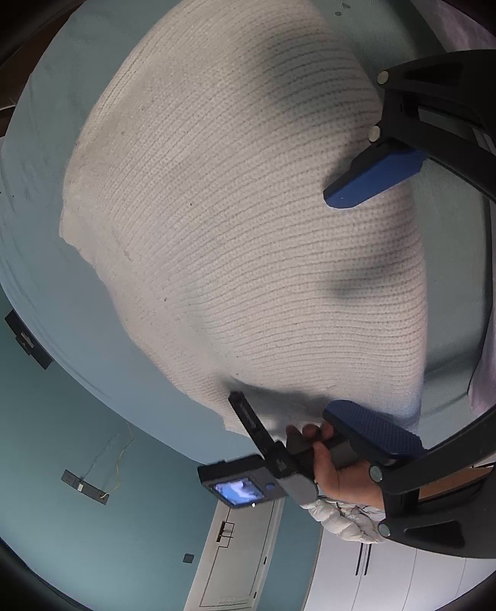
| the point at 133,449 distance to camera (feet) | 4 |
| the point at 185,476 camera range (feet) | 5 |
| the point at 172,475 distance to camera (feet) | 5 |
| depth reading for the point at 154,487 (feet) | 4 |
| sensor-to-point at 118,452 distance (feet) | 4 |
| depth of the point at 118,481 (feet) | 3 |
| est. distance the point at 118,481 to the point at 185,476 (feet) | 2 |
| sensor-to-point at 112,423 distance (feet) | 4 |
